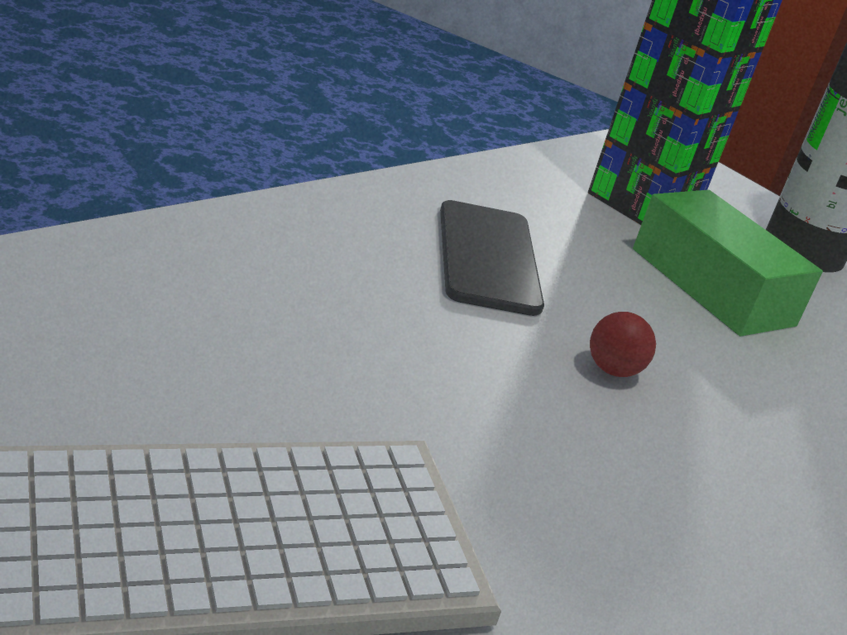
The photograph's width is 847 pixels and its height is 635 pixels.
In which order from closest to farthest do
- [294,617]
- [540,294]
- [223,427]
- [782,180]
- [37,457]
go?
[294,617]
[37,457]
[223,427]
[540,294]
[782,180]

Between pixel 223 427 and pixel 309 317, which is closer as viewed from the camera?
pixel 223 427

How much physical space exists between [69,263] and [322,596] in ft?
1.091

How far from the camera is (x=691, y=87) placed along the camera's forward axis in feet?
3.138

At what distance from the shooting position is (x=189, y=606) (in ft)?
1.720

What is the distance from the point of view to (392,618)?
1.813 ft

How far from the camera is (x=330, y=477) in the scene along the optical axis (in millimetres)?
625

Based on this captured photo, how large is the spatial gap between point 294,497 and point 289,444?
0.046m

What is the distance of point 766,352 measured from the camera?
2.890 ft

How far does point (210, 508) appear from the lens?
1.902 ft

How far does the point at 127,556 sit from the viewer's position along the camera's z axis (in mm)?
541

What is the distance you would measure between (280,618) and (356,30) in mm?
3018

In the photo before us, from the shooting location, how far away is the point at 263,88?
2863 millimetres

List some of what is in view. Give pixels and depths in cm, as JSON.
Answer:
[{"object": "box", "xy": [726, 261], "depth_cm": 89.4}, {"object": "ball", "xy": [623, 344], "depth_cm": 77.5}]

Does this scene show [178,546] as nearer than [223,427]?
Yes

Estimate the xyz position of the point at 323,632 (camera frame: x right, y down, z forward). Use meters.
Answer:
(-0.047, 0.147, 0.544)

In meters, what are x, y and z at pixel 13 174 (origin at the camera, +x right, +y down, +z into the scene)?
(-0.784, -0.273, 2.231)

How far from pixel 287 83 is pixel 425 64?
51.1cm
